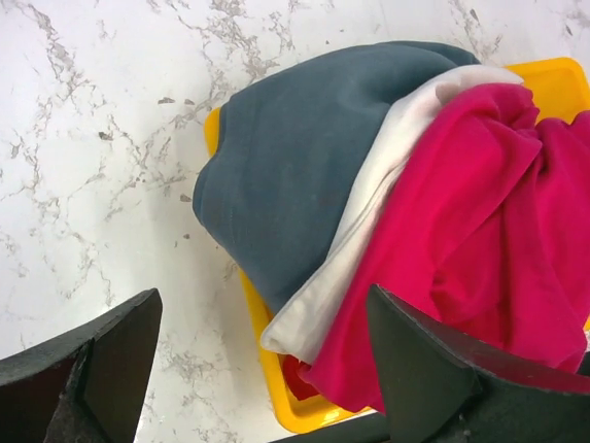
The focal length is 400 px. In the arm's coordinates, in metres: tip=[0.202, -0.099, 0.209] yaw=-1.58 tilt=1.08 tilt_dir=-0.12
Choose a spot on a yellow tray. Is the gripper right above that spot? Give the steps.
Yellow tray: pixel (556, 81)
Going straight down, the gripper lands at: (217, 314)
Error right in the image: about 0.314 m
Error up in the image: about 0.219 m
Image right, in the arm's axes = (cos(yaw), sin(yaw)) = (cos(-1.58), sin(-1.58)) = (-0.009, -1.000)
Image up, in the arm's axes = (-sin(yaw), cos(yaw)) = (1.000, -0.009)
Move = error right * image right + error up * image up = 0.314 * (-0.009, -1.000) + 0.219 * (1.000, -0.009) = (0.216, -0.316) m
Goal = tip + move = (0.202, -0.099) + (0.216, -0.316) = (0.418, -0.415) m
Distance to move = sqrt(0.216^2 + (-0.316)^2) = 0.383 m
Lined up (within 0.02 m)? 0.383 >= 0.02, so no
